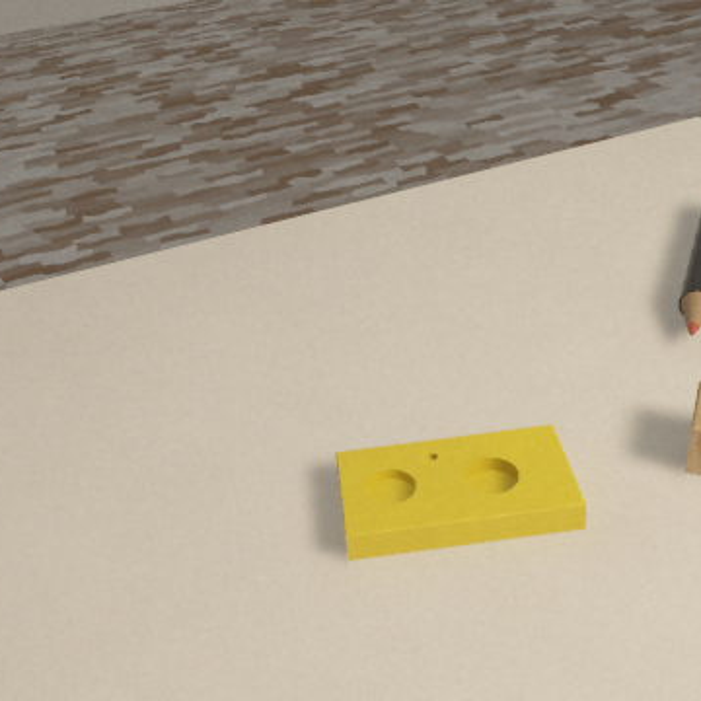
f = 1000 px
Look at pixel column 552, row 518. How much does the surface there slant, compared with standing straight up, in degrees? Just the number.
2

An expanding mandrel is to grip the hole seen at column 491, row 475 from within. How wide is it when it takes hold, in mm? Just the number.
22

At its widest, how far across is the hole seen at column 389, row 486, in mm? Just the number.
21

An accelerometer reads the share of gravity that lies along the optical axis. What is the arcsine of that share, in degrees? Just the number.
34

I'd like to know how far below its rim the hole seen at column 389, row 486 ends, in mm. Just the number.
5

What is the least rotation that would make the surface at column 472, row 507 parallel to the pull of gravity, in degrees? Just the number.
90

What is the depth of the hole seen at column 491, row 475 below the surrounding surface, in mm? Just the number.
7

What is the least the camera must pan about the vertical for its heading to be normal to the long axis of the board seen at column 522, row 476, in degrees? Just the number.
5

